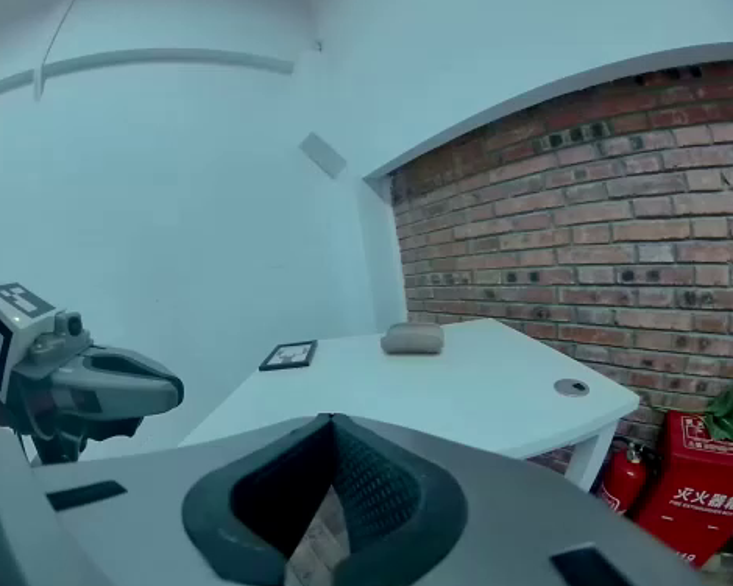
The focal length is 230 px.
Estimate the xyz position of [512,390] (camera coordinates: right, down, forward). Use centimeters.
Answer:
(27.6, 17.8, 39.7)

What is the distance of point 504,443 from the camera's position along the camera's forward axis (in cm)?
27.6

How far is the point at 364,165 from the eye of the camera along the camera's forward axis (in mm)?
993

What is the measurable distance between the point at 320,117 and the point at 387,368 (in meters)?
1.15

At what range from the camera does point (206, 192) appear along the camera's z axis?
73.5 cm

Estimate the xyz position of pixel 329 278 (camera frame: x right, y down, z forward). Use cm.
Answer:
(-16.6, -6.8, 106.5)

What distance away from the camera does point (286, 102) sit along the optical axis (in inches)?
36.04

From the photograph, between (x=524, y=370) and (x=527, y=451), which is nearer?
(x=527, y=451)

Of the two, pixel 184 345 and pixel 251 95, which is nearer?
pixel 184 345

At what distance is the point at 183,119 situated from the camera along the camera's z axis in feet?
2.12

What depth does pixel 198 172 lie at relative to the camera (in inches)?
27.91

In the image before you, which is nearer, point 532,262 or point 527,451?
point 527,451

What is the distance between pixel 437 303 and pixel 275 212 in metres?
0.80

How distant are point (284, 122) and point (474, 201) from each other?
2.960 ft

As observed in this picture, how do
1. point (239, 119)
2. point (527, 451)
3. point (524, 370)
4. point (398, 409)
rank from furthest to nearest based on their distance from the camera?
point (239, 119) → point (524, 370) → point (398, 409) → point (527, 451)

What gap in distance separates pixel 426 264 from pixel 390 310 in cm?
27.5

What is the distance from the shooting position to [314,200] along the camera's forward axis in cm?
102.5

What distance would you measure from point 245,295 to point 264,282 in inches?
3.60

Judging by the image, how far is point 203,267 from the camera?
73.9 cm

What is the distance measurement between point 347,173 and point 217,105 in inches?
26.10

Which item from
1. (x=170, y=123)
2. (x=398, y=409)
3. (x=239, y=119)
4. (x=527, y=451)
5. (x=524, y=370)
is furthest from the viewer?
(x=239, y=119)

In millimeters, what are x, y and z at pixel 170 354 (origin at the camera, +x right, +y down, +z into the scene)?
(-694, 225, 655)

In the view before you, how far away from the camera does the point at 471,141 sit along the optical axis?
0.77 metres
